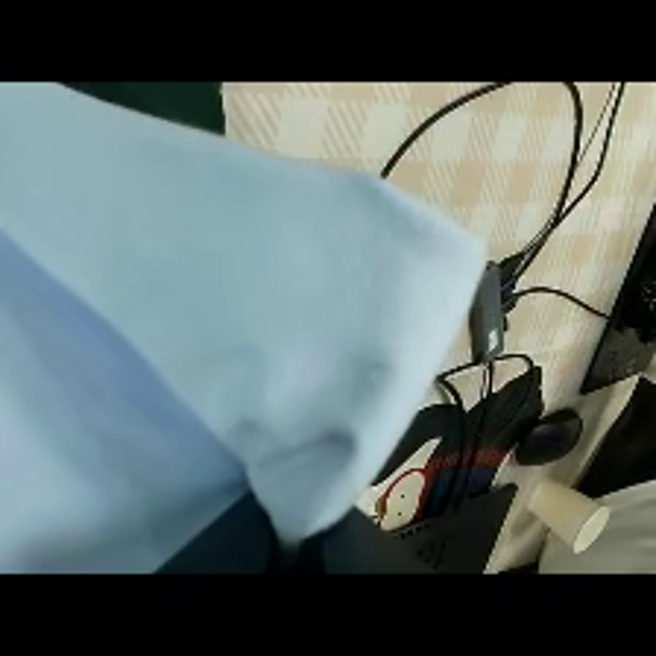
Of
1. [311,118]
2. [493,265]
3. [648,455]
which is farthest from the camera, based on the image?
[648,455]

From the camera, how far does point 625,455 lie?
943 mm

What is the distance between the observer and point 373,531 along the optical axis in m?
0.153

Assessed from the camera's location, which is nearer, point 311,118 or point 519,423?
point 311,118

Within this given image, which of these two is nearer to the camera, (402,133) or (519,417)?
(402,133)

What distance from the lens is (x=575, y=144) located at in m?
0.579

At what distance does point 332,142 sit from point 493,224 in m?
0.197

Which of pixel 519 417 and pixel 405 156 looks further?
pixel 519 417

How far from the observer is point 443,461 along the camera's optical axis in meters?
0.708

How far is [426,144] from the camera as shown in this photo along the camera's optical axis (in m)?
0.477

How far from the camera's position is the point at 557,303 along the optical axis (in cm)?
69.4

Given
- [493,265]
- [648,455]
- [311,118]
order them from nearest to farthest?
1. [311,118]
2. [493,265]
3. [648,455]

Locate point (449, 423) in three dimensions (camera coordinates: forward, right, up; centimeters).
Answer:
(68.1, 16.8, -5.9)

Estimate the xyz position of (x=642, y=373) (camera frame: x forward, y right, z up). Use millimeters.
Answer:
(920, 489, -11)

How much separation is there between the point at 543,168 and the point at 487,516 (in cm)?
43.9

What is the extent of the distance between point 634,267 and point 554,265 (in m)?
0.159

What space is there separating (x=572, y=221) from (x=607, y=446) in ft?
1.490

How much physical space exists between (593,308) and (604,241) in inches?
3.40

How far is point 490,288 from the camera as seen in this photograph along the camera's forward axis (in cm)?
58.4

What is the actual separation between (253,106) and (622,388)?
73.4 cm

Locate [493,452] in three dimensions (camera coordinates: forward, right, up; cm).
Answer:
(76.4, 23.8, -9.9)

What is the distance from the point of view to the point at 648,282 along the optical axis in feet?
2.493

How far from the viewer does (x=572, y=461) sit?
3.044 feet
